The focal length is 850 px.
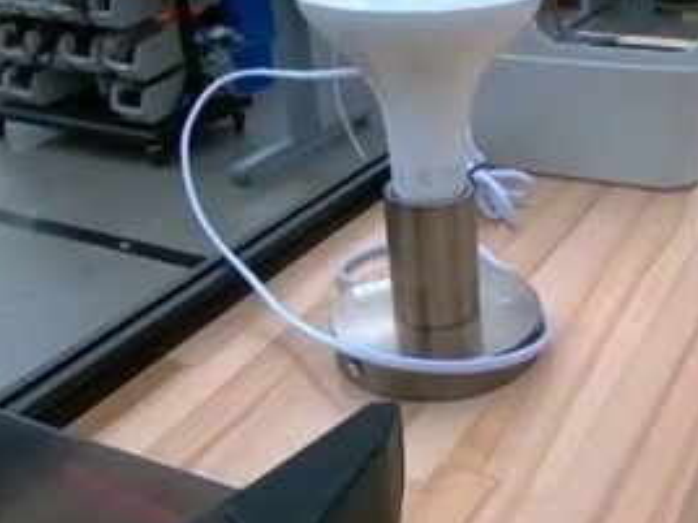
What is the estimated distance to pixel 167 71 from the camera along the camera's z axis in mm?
3283

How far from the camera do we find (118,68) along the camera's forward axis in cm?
317.2

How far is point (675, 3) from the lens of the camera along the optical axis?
2447mm

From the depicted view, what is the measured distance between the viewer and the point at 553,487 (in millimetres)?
303

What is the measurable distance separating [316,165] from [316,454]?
3.013m

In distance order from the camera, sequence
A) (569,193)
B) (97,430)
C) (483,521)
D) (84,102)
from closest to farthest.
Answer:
(483,521) → (97,430) → (569,193) → (84,102)

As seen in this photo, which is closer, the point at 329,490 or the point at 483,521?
the point at 329,490

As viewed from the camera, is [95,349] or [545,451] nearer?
[545,451]

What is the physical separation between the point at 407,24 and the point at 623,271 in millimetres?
213

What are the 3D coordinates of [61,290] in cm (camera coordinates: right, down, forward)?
(-75.7, 8.1, 244.1)

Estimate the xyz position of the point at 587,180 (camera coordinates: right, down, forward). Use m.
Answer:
(0.160, -0.055, 0.551)

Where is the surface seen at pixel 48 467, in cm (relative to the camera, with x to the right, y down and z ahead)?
(-8.2, 5.8, 25.1)

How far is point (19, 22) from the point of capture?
11.255ft

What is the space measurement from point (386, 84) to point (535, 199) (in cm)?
23.7

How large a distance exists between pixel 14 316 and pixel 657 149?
2.102 metres

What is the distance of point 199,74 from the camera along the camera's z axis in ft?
11.085

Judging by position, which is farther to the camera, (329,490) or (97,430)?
(97,430)

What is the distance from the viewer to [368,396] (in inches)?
14.74

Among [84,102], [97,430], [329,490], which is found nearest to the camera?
[329,490]

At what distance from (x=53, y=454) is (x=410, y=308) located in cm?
17.2

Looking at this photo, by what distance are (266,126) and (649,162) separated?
10.050 feet

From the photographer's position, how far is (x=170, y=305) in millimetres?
434

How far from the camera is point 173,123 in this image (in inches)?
132.17
